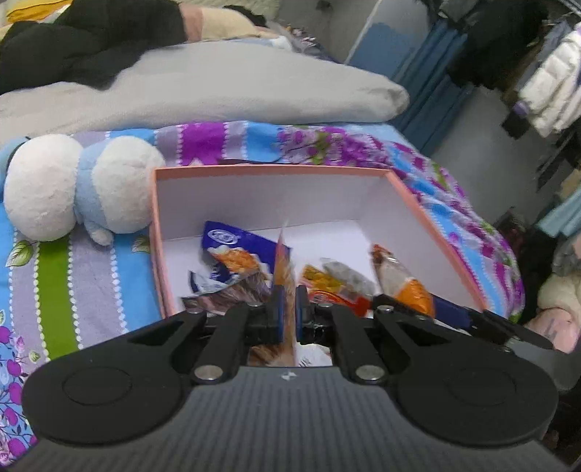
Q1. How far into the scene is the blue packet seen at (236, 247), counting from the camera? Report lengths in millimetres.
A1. 322 mm

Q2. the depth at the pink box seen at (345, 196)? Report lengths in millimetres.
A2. 402 mm

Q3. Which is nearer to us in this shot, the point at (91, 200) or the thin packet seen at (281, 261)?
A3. the thin packet seen at (281, 261)

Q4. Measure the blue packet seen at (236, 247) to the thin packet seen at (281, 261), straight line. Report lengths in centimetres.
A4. 17.4 cm

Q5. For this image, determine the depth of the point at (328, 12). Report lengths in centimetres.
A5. 151.1 cm

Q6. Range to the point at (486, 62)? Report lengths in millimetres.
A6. 891 mm

